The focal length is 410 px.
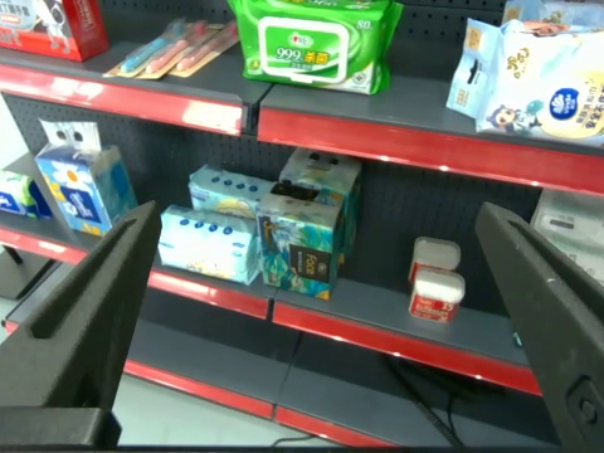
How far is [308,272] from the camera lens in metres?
0.731

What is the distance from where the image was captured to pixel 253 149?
2.874 feet

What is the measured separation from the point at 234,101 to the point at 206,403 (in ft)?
2.685

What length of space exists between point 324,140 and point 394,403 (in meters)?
0.732

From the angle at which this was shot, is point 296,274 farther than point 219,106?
Yes

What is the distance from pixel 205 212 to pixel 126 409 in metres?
0.597

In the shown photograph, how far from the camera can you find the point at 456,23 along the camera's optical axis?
66.1 cm

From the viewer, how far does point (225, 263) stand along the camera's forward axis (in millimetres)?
757

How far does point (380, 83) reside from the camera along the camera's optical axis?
0.538 m

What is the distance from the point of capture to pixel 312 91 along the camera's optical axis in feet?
1.782

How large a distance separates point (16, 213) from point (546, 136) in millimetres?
1004

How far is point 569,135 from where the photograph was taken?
437mm

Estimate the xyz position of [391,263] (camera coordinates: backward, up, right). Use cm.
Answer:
(-84.1, -7.6, 18.3)

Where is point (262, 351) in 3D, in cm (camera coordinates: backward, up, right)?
(-105.1, -32.2, -10.1)

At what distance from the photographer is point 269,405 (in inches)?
37.78

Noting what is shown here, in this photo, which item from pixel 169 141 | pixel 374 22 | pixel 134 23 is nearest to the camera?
pixel 374 22

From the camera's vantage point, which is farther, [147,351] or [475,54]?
[147,351]

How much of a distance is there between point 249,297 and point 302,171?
252 millimetres

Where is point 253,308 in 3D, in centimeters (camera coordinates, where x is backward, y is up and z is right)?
(-77.3, -15.6, -9.0)

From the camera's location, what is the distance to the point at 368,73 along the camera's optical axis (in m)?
0.514

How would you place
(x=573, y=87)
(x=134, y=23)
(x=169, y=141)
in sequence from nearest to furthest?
(x=573, y=87) < (x=134, y=23) < (x=169, y=141)

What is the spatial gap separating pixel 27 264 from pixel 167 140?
0.779 meters

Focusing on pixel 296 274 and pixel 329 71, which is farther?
pixel 296 274
